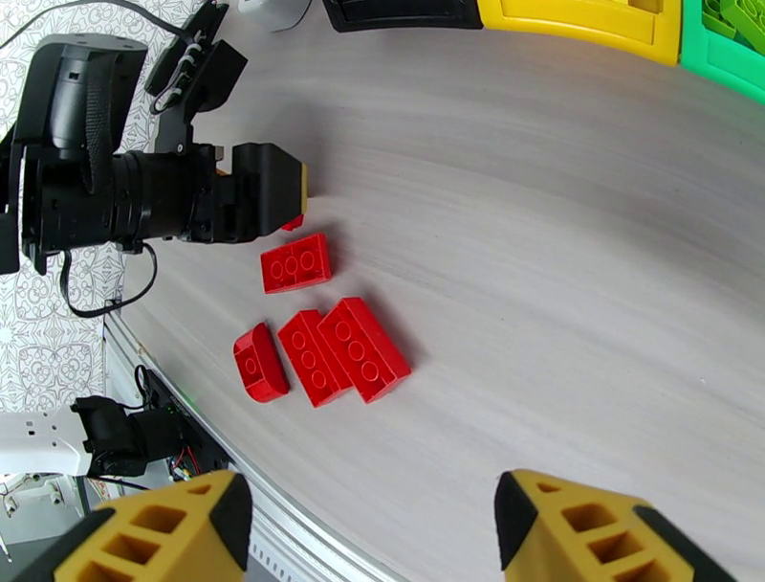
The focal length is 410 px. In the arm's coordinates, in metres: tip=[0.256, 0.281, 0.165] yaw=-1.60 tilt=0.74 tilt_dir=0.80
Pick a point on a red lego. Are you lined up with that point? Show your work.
Red lego: at (376, 367)
Going straight down, the gripper lands at: (533, 376)
Gap right in the picture: about -0.094 m
Gap up in the picture: about 0.002 m
Picture right, in the arm's axes = (cos(yaw), sin(yaw)) = (cos(-1.60), sin(-1.60)) = (-0.029, -1.000)
Picture up, in the arm's axes = (-sin(yaw), cos(yaw)) = (1.000, -0.029)
Move = gap right * picture right + gap up * picture up = -0.094 * (-0.029, -1.000) + 0.002 * (1.000, -0.029) = (0.005, 0.094) m
Target = tip + move = (0.256, 0.281) + (0.005, 0.094) = (0.261, 0.375) m
Distance to move = sqrt(0.005^2 + 0.094^2) = 0.094 m
Lined up (within 0.02 m)? 0.094 >= 0.02, so no
